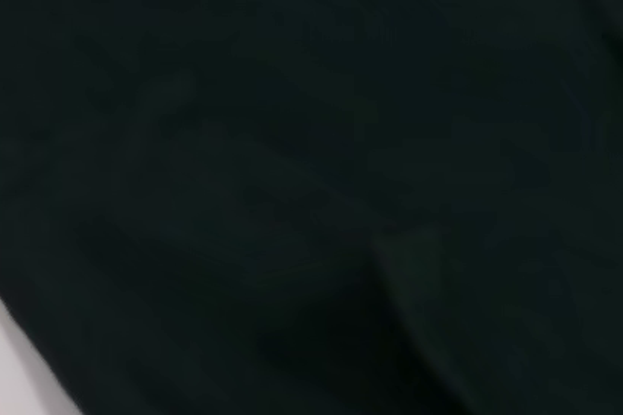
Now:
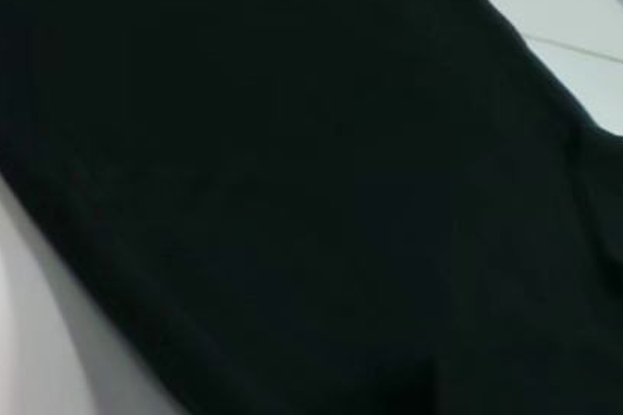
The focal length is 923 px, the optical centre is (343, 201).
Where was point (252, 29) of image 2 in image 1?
[319, 25]
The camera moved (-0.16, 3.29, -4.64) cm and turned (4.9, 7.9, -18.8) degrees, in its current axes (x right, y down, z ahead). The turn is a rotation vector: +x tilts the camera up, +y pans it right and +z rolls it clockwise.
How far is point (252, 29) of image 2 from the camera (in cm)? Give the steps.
Same point in image 1: (319, 25)
Lens distortion: small
Corrected for the turn = (319, 25) rotated by (-4.9, -7.9, 18.8) degrees = (239, 84)
Shift in y = 84 - 29 = 55 px
Pixels from centre = 84 - 201 = -117 px
Depth = (focal length * move down - pixels from centre * move ahead) / shift = (923 * 3.29 - (-117) * (-4.64)) / 55 = (3036.67 - 542.88) / 55 = 2493.79 / 55 = 45.3 cm
